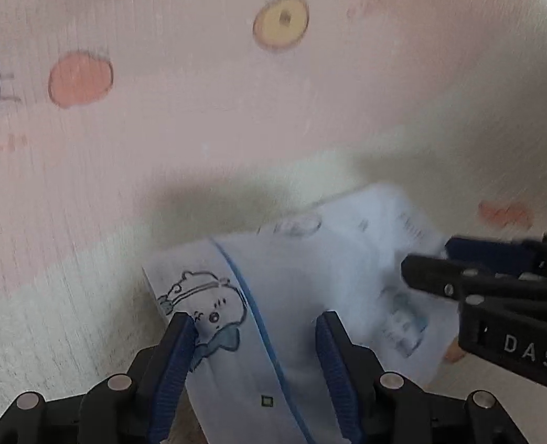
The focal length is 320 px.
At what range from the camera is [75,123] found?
235 mm

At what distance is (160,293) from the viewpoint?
128mm

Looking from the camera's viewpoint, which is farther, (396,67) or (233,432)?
(396,67)

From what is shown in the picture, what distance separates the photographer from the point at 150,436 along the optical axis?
0.204ft

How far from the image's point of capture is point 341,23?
1.016 feet

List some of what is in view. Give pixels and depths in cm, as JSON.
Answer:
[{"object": "Hello Kitty blanket", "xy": [103, 21], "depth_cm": 22.0}, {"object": "white printed garment", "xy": [287, 351], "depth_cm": 12.5}]

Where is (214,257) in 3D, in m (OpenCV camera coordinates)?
(-0.025, 0.015, 0.137)

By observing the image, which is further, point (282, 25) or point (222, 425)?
point (282, 25)

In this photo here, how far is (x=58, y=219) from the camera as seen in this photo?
0.587 ft

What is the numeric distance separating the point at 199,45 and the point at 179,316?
10.55 inches

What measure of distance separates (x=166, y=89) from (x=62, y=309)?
220mm

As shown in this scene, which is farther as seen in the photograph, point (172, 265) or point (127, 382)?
point (172, 265)

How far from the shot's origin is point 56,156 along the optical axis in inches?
8.29

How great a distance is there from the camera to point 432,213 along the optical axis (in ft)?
0.86

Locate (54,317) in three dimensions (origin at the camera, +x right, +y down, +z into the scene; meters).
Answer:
(-0.119, 0.051, 0.141)

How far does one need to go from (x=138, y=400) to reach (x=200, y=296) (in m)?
0.06

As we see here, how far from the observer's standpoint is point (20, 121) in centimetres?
21.2

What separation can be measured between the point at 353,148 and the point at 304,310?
0.20m
